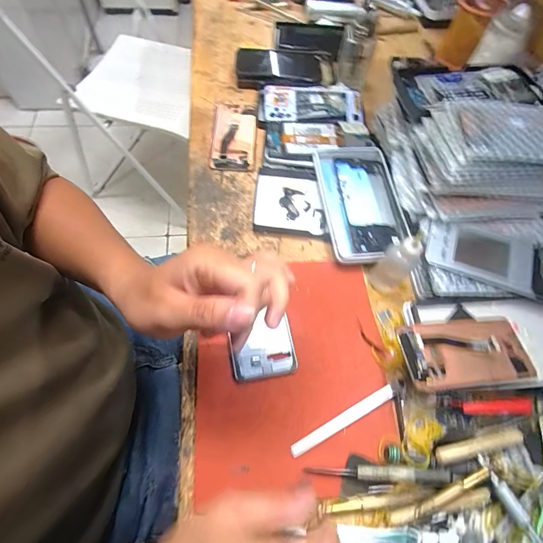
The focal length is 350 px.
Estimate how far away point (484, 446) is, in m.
0.330
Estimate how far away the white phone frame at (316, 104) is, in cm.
56.6
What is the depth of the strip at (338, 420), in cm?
34.7
